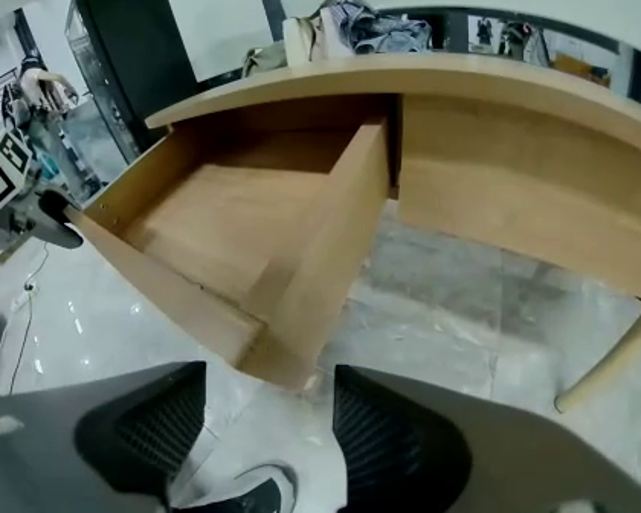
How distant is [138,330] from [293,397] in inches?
18.48

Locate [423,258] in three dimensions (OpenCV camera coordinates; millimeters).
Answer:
(253, 6, 560)

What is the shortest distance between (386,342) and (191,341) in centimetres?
43.5

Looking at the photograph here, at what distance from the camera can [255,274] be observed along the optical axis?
0.620ft

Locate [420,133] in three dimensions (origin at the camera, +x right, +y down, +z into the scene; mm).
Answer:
(74, -86, 151)

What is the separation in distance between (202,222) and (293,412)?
36.3 cm

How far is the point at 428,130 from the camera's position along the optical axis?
0.480 ft

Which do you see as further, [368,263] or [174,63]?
[174,63]

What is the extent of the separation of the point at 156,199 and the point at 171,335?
1.216 feet

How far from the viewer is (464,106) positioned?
12.2 cm

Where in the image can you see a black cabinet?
(138, 41)

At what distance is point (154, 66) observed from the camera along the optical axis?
2.002 ft

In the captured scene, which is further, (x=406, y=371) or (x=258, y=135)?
(x=406, y=371)

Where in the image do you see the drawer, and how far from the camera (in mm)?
[223,225], 231 mm

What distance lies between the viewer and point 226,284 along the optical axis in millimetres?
187

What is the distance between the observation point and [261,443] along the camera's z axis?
33.5 centimetres

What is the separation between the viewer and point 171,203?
0.914ft

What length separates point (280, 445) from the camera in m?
0.335

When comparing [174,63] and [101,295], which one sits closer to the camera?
[101,295]
